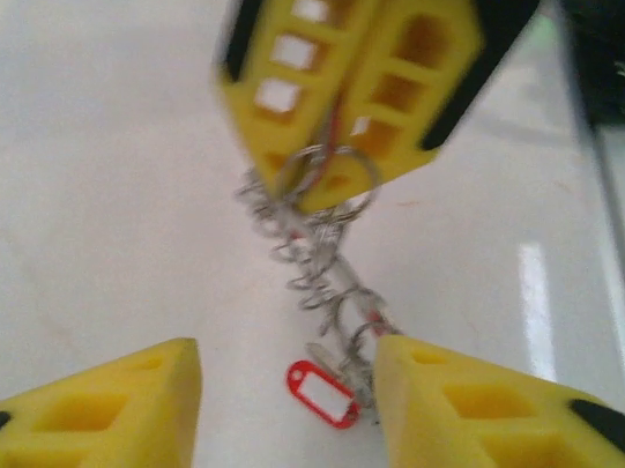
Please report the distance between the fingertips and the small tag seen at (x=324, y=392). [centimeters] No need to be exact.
20 cm.
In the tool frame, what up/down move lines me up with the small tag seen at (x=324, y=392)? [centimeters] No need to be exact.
Down by 15 cm.
